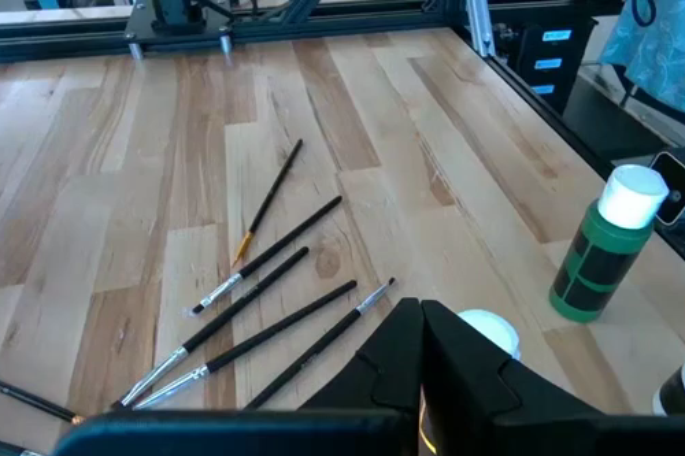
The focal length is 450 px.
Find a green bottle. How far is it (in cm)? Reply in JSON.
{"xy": [615, 228], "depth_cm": 22.6}
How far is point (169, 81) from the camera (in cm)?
49.5
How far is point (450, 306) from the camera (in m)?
0.28
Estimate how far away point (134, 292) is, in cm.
28.6
